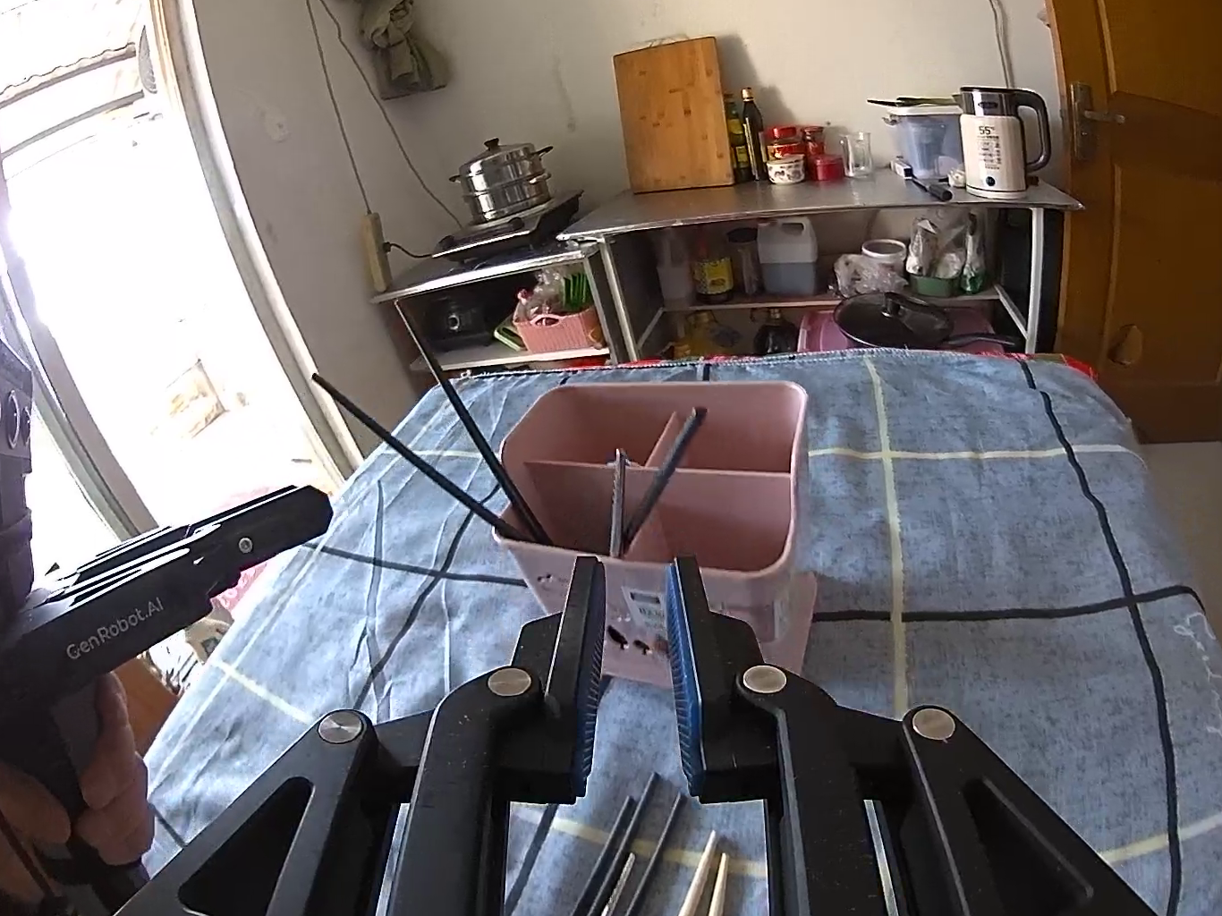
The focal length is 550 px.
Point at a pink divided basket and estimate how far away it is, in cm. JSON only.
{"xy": [725, 508], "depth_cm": 25.6}
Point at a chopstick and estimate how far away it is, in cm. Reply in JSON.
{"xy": [472, 504], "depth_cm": 26.2}
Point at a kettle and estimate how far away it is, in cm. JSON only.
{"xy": [994, 132], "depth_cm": 80.0}
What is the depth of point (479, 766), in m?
0.061
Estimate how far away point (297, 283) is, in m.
1.248
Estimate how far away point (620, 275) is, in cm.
131.6
